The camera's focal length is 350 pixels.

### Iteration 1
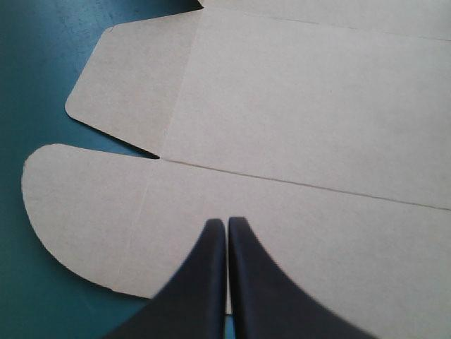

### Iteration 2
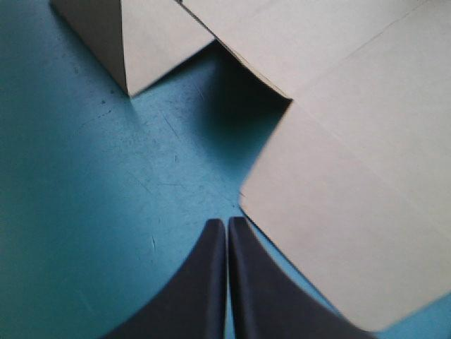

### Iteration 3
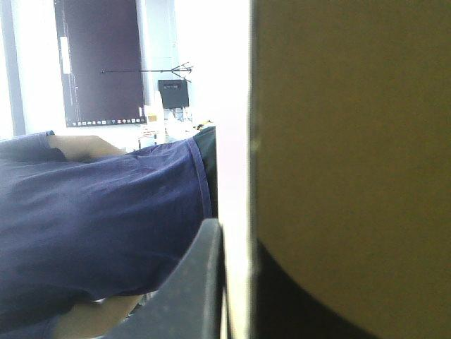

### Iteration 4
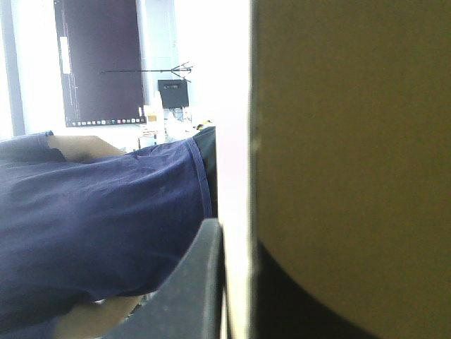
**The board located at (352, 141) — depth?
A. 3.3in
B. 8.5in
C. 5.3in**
A. 3.3in

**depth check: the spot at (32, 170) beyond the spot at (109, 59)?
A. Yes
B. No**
B. No

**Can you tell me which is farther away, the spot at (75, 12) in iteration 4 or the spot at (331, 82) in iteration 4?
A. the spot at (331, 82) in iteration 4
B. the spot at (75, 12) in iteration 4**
B. the spot at (75, 12) in iteration 4

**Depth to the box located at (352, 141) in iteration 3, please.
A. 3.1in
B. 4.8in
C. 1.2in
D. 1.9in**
A. 3.1in

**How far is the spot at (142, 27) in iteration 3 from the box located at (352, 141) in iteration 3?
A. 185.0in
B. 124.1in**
A. 185.0in

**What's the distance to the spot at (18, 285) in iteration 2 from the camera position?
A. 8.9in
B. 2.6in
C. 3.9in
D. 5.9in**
A. 8.9in

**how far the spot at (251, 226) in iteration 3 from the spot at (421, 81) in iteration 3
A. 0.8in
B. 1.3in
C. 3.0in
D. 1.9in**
D. 1.9in

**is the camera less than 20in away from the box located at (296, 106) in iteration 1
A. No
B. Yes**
B. Yes

